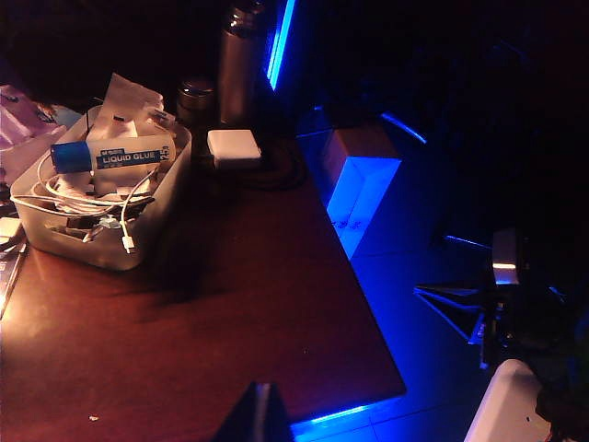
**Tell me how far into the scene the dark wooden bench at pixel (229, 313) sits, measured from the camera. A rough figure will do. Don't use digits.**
twenty-one inches

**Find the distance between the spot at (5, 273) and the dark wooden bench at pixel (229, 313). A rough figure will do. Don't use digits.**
eleven inches

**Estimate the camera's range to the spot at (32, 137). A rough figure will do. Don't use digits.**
twenty-one inches

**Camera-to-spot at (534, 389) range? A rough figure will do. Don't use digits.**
twenty-two inches

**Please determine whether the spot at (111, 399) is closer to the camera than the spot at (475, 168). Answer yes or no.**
yes

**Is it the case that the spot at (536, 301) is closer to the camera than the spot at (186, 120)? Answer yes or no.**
yes

